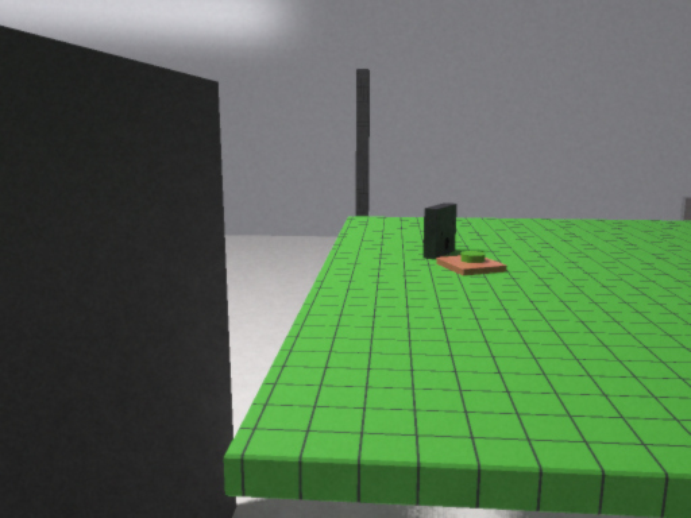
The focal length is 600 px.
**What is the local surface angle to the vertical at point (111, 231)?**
0 degrees

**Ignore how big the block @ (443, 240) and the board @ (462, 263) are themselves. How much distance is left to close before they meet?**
2.6 cm

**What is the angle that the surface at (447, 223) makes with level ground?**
90 degrees

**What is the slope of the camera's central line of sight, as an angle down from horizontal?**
12 degrees

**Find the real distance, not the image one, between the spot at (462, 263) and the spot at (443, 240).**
9.7 cm

